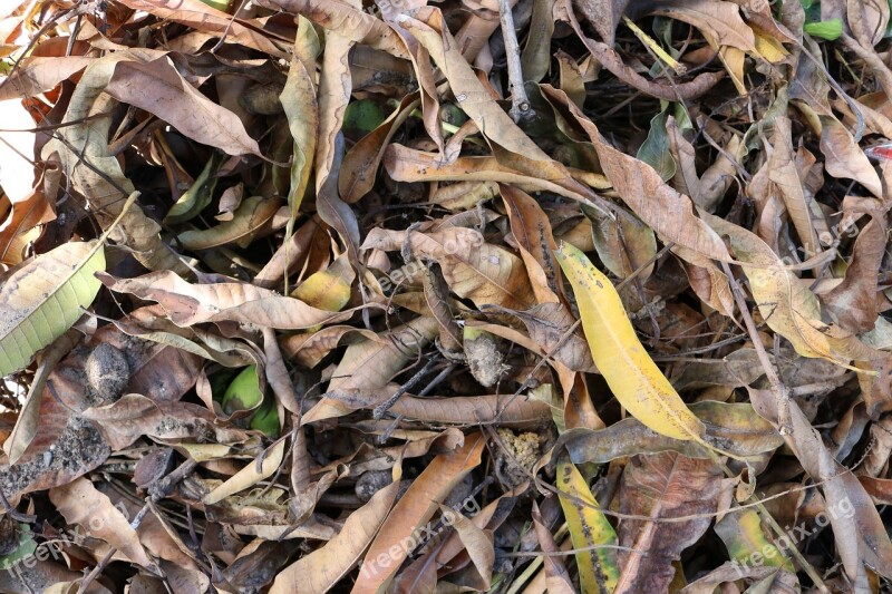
Question: Is the breadth of the dried seed pod @ 107,371 smaller than 0.02 metres? Return a boolean.
Answer: false

Question: Width of the yellow leaf @ 624,352 greater than 0.017 metres? Return a boolean.
Answer: true

Question: For my lab report, what is the width of the bare stick @ 764,358?
Answer: 0.006 metres

Question: How long would the yellow leaf @ 624,352 be if I held it up to a ruler?
Answer: 0.170 metres

Question: What distance separates the brown dry leaf @ 223,302 from the camera?
Answer: 0.878 metres

